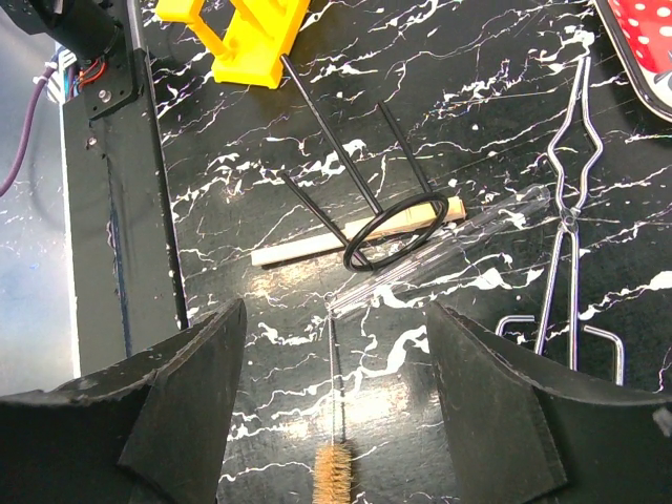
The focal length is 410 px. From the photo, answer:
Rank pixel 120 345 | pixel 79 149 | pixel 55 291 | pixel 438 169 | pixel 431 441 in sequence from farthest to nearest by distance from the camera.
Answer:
pixel 79 149 > pixel 55 291 > pixel 120 345 > pixel 438 169 > pixel 431 441

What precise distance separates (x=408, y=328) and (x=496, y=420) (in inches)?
8.73

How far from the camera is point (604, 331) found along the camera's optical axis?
0.852 ft

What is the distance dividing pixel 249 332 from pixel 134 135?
265 mm

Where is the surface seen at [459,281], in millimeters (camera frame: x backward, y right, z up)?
(-299, 87, -18)

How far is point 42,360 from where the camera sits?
41.5cm

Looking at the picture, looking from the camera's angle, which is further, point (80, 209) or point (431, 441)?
point (80, 209)

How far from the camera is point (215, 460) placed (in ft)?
0.367

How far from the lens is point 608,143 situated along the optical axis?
287mm

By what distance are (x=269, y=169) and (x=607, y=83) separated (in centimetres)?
27.7

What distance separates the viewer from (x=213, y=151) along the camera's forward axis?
407mm

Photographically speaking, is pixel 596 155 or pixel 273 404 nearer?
pixel 596 155

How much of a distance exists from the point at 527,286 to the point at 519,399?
0.232 metres

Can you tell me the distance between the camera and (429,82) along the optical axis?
0.345 m

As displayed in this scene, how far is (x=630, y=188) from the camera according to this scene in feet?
0.905

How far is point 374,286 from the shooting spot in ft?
1.048

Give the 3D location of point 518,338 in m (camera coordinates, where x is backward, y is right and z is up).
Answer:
(-0.278, 0.121, -0.056)

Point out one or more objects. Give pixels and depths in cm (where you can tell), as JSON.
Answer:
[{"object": "wooden stick", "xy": [315, 247], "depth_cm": 33.4}, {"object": "black wire ring stand", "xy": [393, 225]}, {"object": "tan-bristled brush", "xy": [336, 467], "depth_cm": 28.2}]
